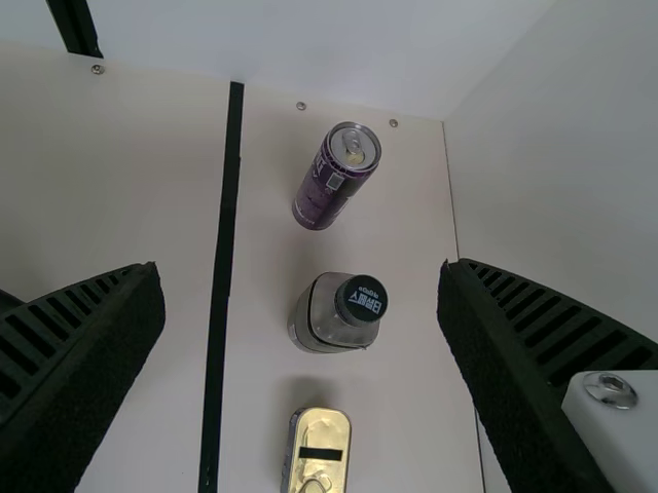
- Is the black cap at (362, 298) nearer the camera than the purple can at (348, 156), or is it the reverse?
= black cap
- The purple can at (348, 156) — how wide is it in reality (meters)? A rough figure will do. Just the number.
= 0.05
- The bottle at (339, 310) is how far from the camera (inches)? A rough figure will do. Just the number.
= 13
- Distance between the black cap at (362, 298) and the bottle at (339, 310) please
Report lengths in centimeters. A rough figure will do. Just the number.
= 2
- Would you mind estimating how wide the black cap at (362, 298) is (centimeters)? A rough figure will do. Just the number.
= 4
